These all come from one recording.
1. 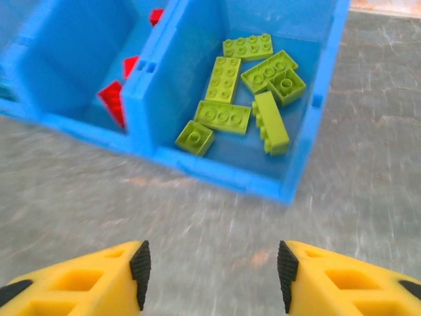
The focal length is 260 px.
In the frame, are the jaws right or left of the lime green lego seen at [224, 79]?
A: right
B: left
B
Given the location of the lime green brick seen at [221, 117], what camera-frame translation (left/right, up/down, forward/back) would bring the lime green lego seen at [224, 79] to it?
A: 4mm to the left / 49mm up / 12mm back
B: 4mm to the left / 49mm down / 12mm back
B
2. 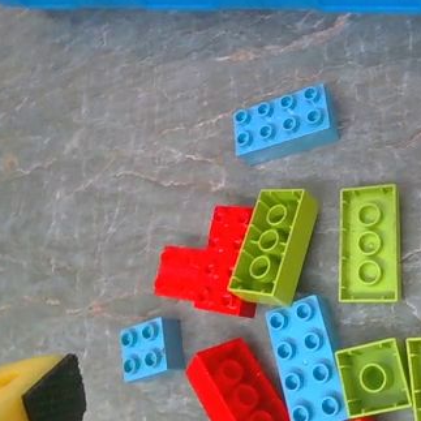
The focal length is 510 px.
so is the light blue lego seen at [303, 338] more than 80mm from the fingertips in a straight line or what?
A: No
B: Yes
B
